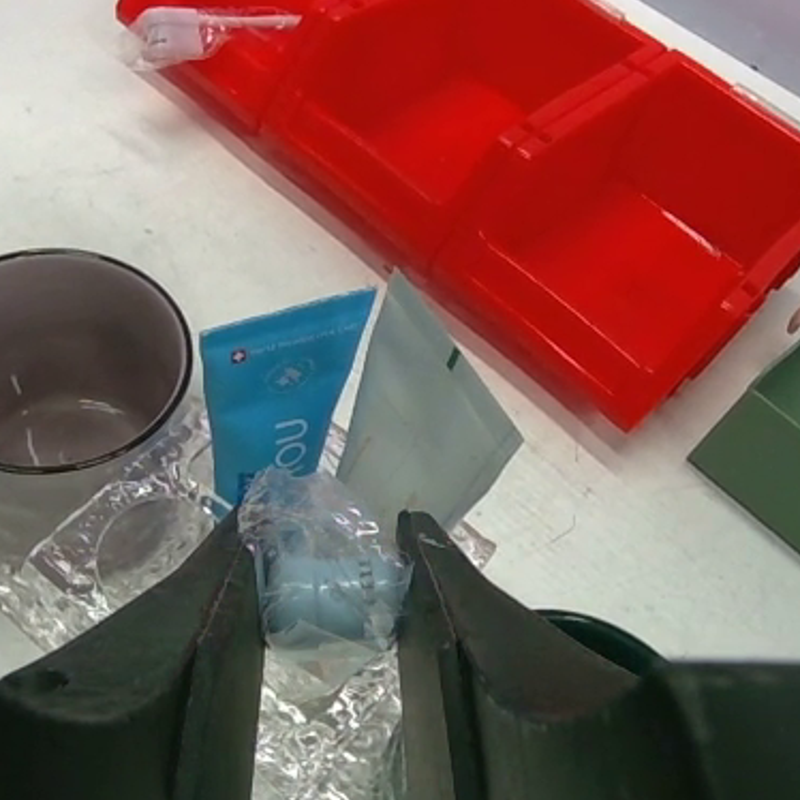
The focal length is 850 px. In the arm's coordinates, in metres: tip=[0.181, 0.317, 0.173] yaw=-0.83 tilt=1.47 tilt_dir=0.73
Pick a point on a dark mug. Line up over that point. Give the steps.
Dark mug: at (41, 358)
Where the gripper would land: (332, 530)
Offset right in the image ≈ -0.097 m
Offset up in the image ≈ 0.132 m
Image right, in the arm's axes = (cos(yaw), sin(yaw)) = (cos(-0.83), sin(-0.83)) = (0.675, -0.738)
Image up, in the arm's axes = (-sin(yaw), cos(yaw)) = (0.738, 0.675)
Move = offset right * image right + offset up * image up = -0.097 * (0.675, -0.738) + 0.132 * (0.738, 0.675) = (0.032, 0.161) m
Target = tip + move = (0.181, 0.317) + (0.032, 0.161) = (0.213, 0.478) m
Length of the move = sqrt(0.032^2 + 0.161^2) = 0.164 m
Lined up already (within 0.02 m)? 0.164 >= 0.02, so no
